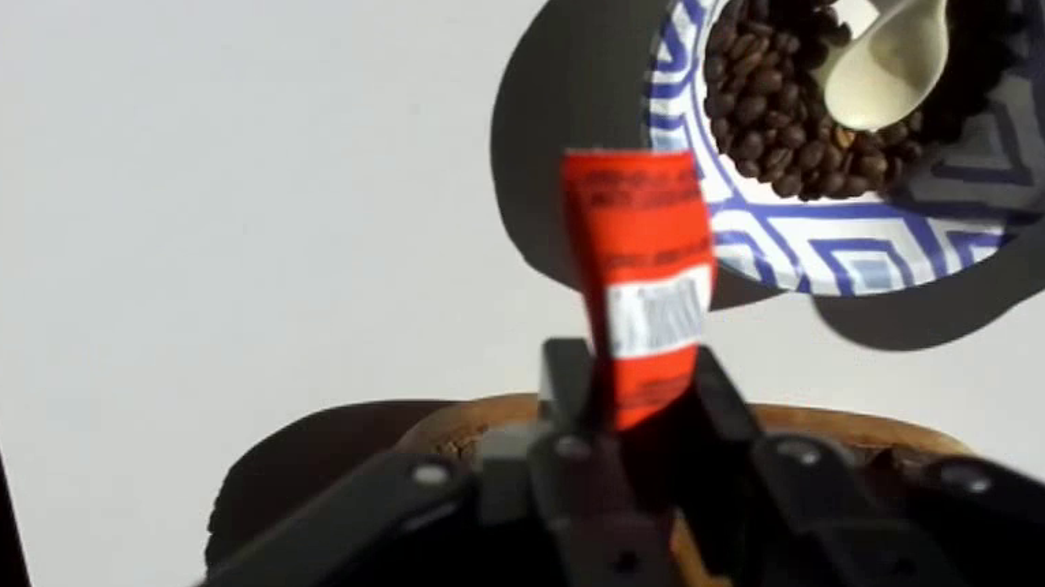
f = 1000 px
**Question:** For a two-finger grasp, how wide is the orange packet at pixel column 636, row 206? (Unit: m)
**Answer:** The orange packet at pixel column 636, row 206: about 0.02 m.

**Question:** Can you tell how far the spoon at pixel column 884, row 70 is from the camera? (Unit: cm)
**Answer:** Roughly 32 cm from the viewpoint.

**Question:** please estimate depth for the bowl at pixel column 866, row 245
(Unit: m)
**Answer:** The bowl at pixel column 866, row 245 sits about 0.34 m away.

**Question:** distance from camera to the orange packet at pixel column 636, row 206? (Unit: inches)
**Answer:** About 5 in.

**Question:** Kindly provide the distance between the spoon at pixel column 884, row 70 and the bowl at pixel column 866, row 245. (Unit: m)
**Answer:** Somewhere around 0.06 m.

